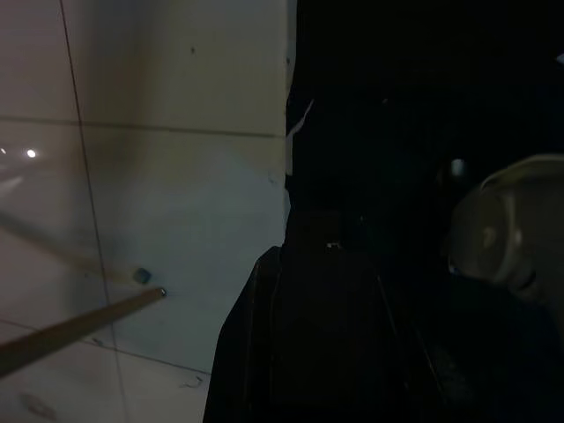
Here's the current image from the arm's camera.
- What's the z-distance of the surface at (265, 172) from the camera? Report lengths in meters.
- 0.635 meters
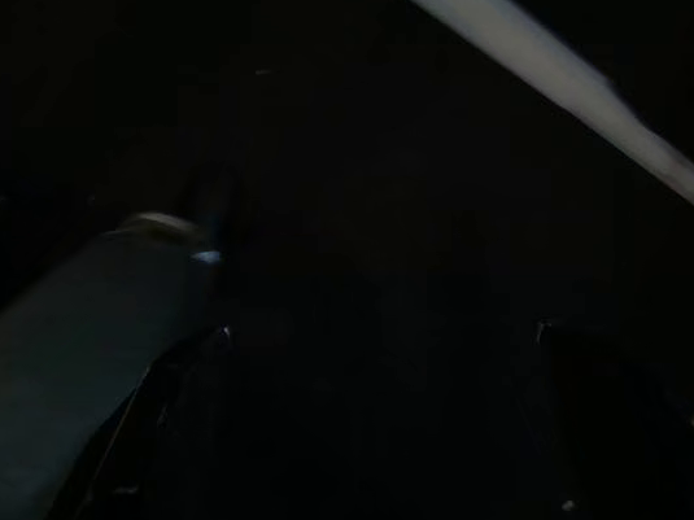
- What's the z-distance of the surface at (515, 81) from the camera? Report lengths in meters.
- 0.635 meters
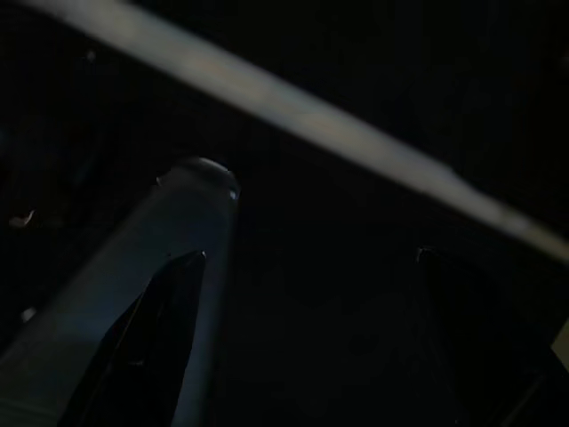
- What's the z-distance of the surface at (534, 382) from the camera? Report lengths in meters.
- 0.064 meters
